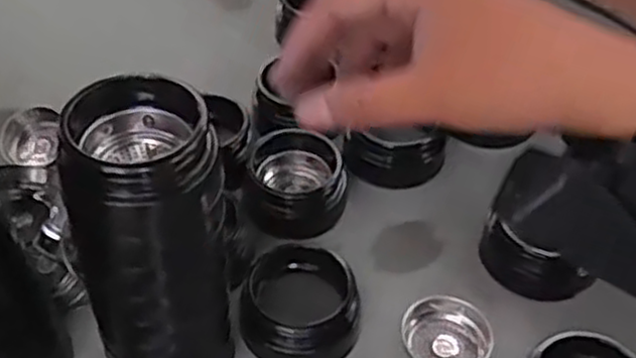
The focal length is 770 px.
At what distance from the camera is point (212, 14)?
621 millimetres

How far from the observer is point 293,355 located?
390 mm

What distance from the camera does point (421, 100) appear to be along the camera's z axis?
0.969 ft

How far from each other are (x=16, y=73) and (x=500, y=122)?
0.412 meters

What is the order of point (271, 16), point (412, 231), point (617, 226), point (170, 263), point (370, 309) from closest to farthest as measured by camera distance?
point (617, 226) → point (170, 263) → point (370, 309) → point (412, 231) → point (271, 16)

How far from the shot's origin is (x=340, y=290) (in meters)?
0.424

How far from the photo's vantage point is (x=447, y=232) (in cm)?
46.1

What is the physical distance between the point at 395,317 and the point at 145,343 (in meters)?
0.142

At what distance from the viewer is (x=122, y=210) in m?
0.279

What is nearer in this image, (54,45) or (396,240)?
(396,240)

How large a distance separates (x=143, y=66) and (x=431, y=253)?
0.277m

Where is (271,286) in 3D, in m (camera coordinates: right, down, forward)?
(-0.026, 0.059, 0.421)

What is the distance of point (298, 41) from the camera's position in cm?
31.7

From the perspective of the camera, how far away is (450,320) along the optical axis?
413 millimetres

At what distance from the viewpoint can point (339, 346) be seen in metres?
0.406

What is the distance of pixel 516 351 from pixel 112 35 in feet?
1.283

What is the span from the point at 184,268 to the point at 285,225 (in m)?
0.145

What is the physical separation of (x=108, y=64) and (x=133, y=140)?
295 millimetres

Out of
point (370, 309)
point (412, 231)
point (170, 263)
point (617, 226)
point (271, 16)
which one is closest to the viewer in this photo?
point (617, 226)

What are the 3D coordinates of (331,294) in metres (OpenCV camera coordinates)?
(0.007, 0.063, 0.423)

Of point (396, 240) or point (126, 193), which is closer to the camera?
point (126, 193)

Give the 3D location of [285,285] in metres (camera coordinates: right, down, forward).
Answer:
(-0.018, 0.059, 0.422)

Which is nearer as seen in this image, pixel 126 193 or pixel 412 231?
pixel 126 193
